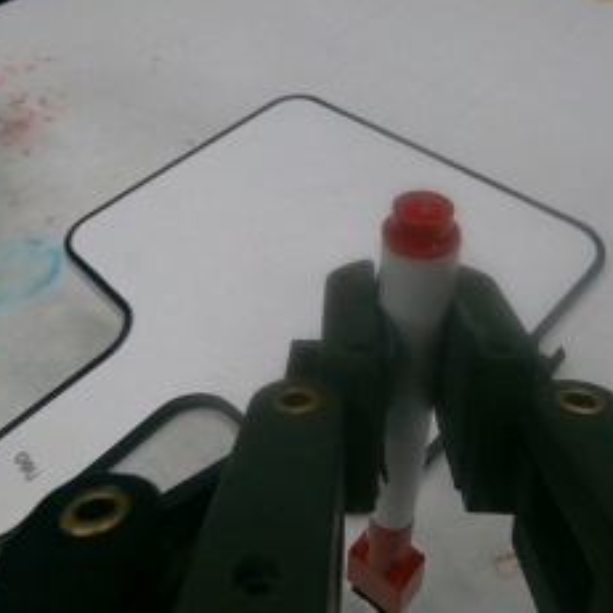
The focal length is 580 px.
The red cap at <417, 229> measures 0.01 metres across.
